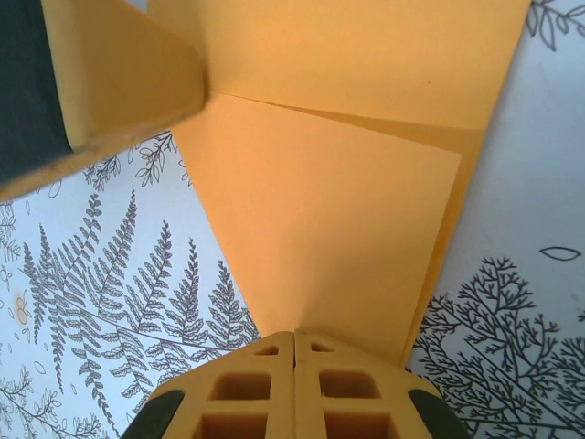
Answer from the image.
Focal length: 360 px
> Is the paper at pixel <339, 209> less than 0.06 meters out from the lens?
No.
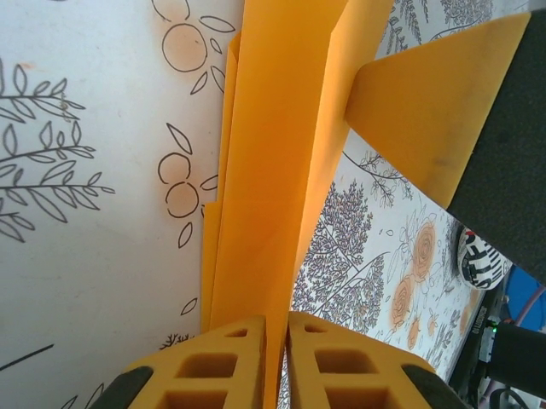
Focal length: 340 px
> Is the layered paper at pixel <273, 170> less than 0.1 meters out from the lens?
Yes.
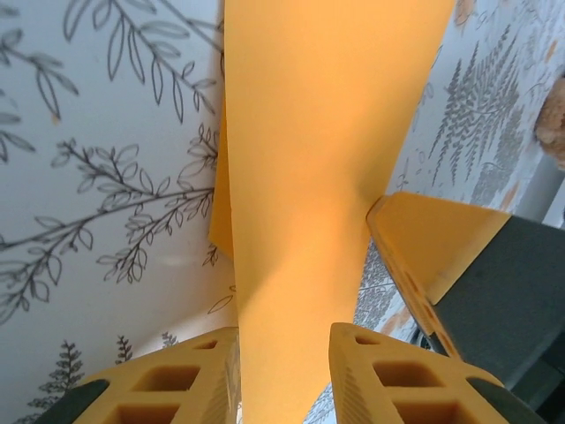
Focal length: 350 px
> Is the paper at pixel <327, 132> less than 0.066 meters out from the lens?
No.
